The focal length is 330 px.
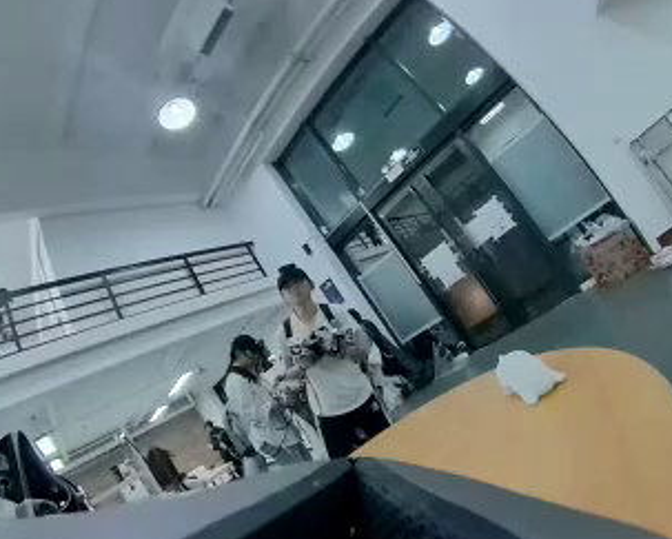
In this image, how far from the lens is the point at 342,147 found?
12.038ft

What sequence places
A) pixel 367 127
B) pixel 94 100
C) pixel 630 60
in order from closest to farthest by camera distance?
pixel 630 60
pixel 94 100
pixel 367 127

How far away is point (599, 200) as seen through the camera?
2.282 metres

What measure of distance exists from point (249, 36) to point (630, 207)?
365.4 cm

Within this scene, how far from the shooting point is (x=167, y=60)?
2.710 metres

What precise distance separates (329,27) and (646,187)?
320.3 cm

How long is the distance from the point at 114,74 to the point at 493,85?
10.822ft

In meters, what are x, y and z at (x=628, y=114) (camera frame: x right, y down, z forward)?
(2.098, -1.197, 1.852)

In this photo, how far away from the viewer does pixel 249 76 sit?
3326 millimetres

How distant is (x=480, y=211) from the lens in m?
2.969

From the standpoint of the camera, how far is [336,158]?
145.54 inches

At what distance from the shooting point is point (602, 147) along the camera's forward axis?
2.048 metres

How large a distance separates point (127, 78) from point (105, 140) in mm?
674

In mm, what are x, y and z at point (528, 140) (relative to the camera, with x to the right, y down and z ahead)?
(1635, -1142, 2561)

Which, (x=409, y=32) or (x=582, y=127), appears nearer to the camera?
(x=582, y=127)

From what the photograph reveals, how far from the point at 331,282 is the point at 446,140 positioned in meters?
1.814

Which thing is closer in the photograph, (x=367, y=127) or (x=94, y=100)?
(x=94, y=100)

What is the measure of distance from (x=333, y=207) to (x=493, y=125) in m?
1.871

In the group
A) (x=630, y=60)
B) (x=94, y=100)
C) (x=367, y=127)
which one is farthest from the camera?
(x=367, y=127)

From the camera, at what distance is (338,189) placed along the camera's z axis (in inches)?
146.44

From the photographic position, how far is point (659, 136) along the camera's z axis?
1.723 meters

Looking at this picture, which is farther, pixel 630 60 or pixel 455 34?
pixel 455 34

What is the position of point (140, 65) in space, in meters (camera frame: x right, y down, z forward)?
(-1.752, -1.843, 2.600)
